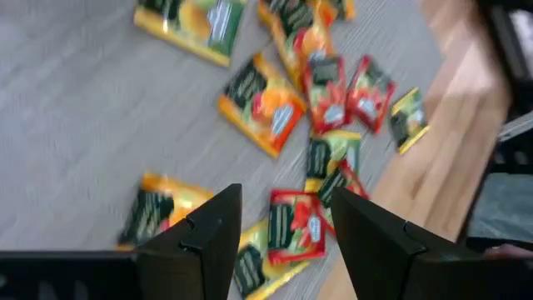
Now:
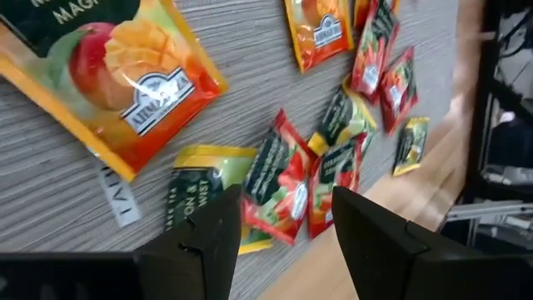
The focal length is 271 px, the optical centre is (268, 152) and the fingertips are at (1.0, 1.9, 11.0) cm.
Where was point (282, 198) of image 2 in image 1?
[300, 236]
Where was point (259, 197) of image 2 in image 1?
[282, 245]
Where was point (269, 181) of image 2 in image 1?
[285, 232]
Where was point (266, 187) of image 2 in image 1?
[284, 237]
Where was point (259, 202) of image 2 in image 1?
[284, 247]
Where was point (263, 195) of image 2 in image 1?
[285, 243]
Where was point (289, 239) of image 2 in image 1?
[320, 254]
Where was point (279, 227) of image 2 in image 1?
[308, 252]
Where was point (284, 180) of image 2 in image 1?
[295, 225]
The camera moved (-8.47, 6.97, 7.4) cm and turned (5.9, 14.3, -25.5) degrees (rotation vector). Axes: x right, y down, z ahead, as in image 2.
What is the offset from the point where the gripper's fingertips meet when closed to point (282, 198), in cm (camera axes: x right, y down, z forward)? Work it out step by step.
Same point in image 1: (300, 236)
Lens distortion: small
Without the rotation = (300, 236) rotated by (-5.9, -14.3, 25.5) degrees = (186, 260)
Parallax in x = 186 − 282 = -96 px
Pixels from centre = 186 − 268 = -82 px
Depth = (focal length × move right − pixels from centre × move ahead) / parallax = (271 × (-8.47) − (-82) × 7.4) / (-96) = (-2295.37 − (-606.8)) / (-96) = -1688.57 / (-96) = 17.6 cm
Right of the camera = (x − centre x) × depth / focal length = (282 − 268) × 17.6 / 271 = 0.9 cm
Down from the camera = (y − centre y) × depth / focal length = (198 − 152) × 17.6 / 271 = 3.0 cm
From the fingertips = (right, down, depth) − fingertips = (0.9, 3.0, 17.6) − (1.0, 1.9, 11.0) = (-0.1, 1.1, 6.6) cm
Is that point where the fingertips would close? no
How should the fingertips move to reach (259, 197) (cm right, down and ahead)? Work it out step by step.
Same point in image 1: (282, 245)
Lens distortion: small
Without the rotation = (282, 245) rotated by (-5.9, -14.3, 25.5) degrees = (163, 262)
Parallax in x = 163 − 259 = -96 px
Pixels from centre = 163 − 268 = -105 px
Depth = (focal length × move right − pixels from centre × move ahead) / parallax = (271 × (-8.47) − (-105) × 7.4) / (-96) = (-2295.37 − (-777)) / (-96) = -1518.37 / (-96) = 15.8 cm
Right of the camera = (x − centre x) × depth / focal length = (259 − 268) × 15.8 / 271 = -0.5 cm
Down from the camera = (y − centre y) × depth / focal length = (197 − 152) × 15.8 / 271 = 2.6 cm
From the fingertips = (right, down, depth) − fingertips = (-0.5, 2.6, 15.8) − (1.0, 1.9, 11.0) = (-1.5, 0.7, 4.8) cm
Is that point where the fingertips would close? no
